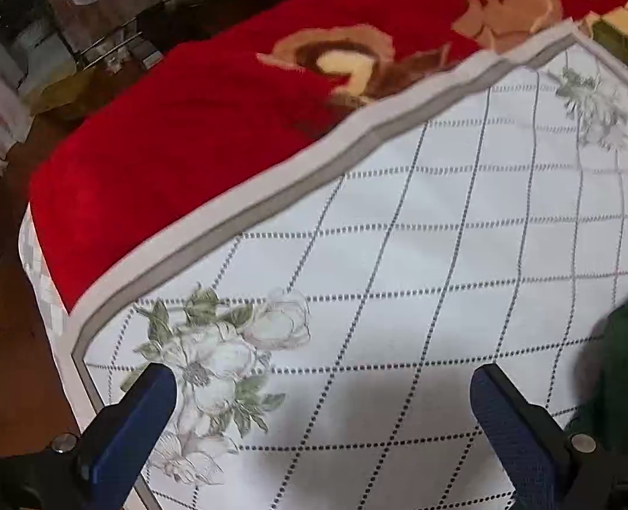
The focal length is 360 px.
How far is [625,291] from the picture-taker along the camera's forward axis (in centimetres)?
21.9

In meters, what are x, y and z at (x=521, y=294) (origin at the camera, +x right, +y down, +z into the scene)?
(0.151, 0.028, 0.234)

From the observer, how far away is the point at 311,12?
38.0 centimetres

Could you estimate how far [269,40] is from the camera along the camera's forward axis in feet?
1.193

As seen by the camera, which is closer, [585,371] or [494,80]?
[585,371]

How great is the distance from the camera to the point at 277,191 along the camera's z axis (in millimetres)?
288

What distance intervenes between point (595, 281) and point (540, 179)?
3.96 inches

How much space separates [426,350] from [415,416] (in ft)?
0.148

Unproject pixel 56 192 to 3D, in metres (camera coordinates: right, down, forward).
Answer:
(-0.275, -0.068, 0.315)

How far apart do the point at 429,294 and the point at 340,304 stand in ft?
0.205

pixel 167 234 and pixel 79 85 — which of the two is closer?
pixel 167 234

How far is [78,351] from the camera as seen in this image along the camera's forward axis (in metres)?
0.259

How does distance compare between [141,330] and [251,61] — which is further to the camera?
[251,61]

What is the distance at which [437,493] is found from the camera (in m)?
0.189

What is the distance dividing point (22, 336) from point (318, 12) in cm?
119.0

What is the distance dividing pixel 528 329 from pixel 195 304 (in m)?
0.241

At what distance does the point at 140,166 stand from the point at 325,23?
0.265 metres

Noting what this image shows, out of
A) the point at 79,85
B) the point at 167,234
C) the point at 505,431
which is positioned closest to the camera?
the point at 505,431

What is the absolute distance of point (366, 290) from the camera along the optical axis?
0.251 m

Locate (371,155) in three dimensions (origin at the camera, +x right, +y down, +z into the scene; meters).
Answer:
(0.047, -0.083, 0.295)

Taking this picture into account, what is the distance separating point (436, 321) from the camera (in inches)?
9.30

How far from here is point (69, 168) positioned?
32.1 centimetres

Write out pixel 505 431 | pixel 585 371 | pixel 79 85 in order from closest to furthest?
pixel 505 431, pixel 585 371, pixel 79 85
